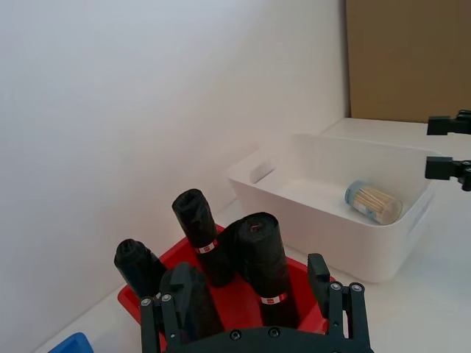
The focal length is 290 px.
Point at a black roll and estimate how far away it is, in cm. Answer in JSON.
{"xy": [140, 266], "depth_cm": 32.0}
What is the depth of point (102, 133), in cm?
43.7
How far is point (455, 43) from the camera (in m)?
0.647
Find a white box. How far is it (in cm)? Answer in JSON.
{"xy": [296, 178], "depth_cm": 63.6}
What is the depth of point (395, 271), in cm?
38.3
